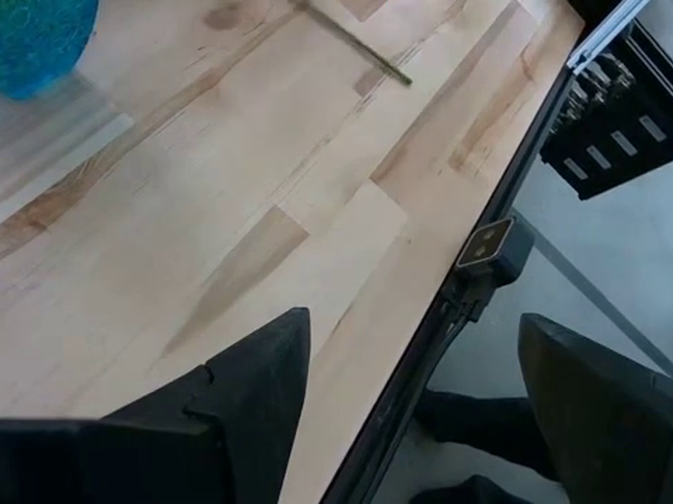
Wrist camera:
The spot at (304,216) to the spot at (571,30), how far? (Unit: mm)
about 457 mm

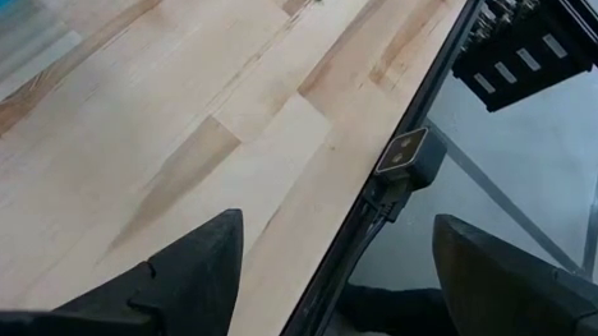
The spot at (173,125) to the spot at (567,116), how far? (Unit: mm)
about 2448 mm

